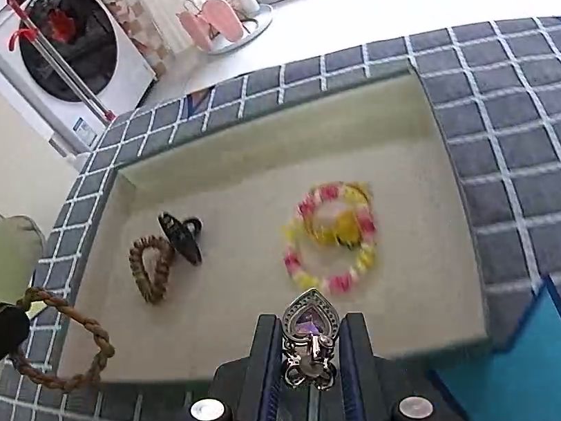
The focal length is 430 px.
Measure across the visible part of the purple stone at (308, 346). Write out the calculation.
True size ≈ 3.1 cm
Opposite edges: (306, 387), (312, 288)
Size in pixels = √((312 − 306)² + (387 − 288)²) = 99 px
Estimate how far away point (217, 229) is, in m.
0.320
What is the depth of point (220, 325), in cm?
26.9
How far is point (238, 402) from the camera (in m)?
0.078
